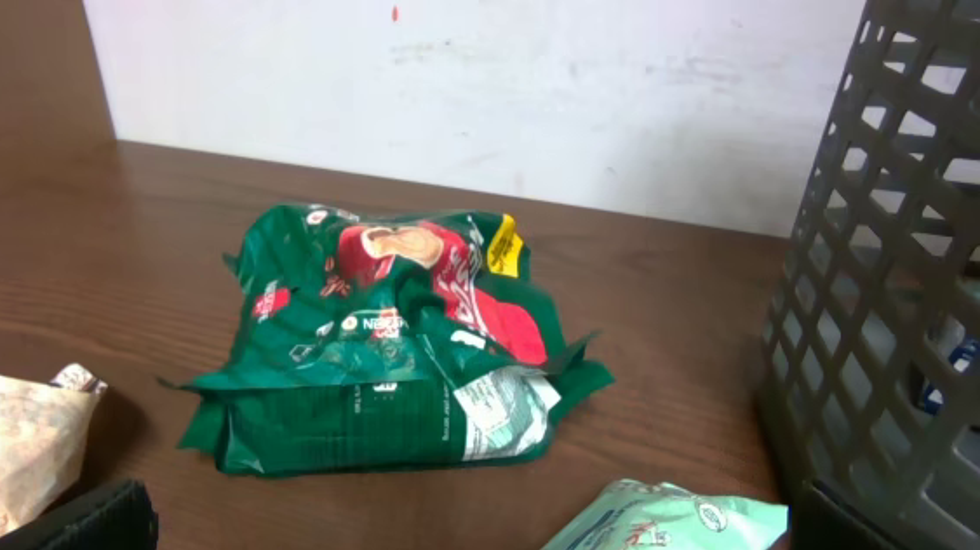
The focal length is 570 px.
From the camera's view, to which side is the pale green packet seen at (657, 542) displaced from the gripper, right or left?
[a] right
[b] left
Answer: a
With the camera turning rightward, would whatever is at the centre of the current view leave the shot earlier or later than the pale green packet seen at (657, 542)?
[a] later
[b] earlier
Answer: b
